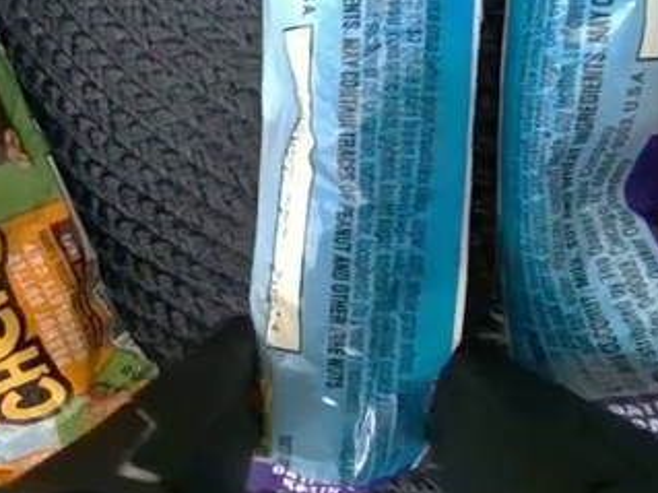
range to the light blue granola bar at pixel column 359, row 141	83mm
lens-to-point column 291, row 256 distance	88mm
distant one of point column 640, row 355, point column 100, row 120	Point column 100, row 120
